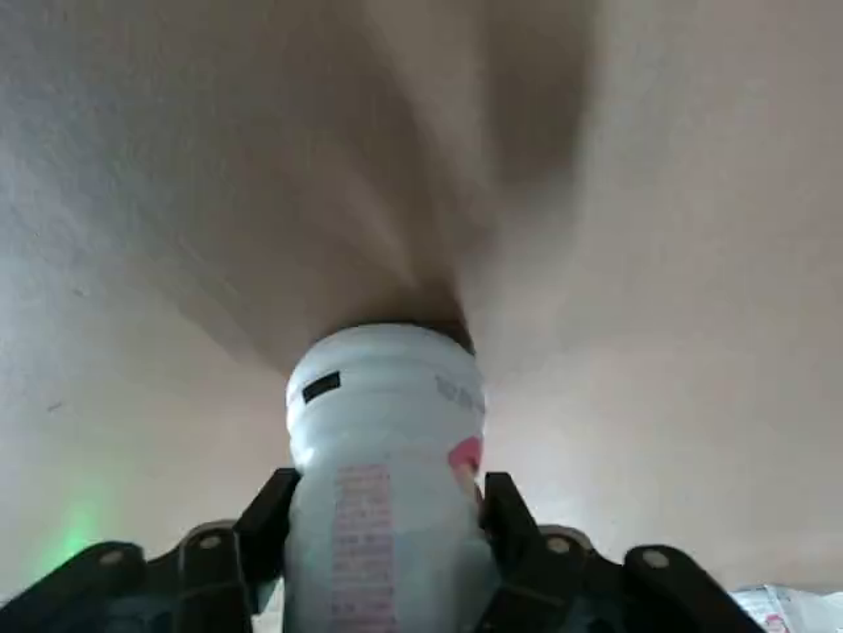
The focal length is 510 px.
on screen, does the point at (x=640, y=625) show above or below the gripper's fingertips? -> below
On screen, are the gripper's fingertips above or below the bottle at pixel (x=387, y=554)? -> above
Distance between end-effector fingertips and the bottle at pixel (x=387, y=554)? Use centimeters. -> ~4.8 cm
